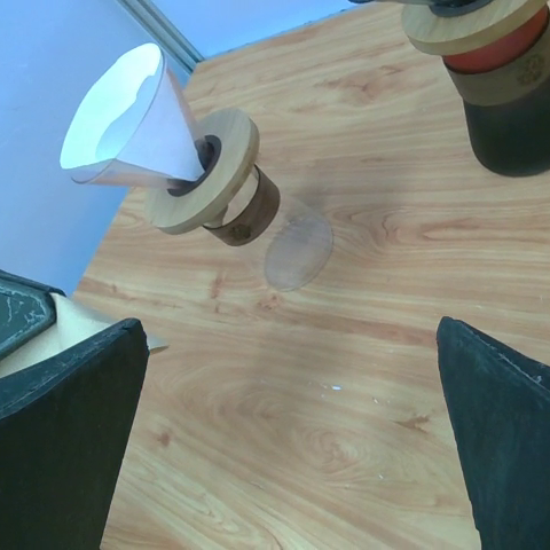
Input: Quick check: width of the white filter at (133, 132)?
1: 102 millimeters 2: 166 millimeters 3: 38 millimeters 4: 62 millimeters
Output: 1
Input: What distance is the white filter at (133, 132) from the camera at?
1: 315 millimeters 2: 179 millimeters 3: 102 millimeters 4: 58 millimeters
Output: 1
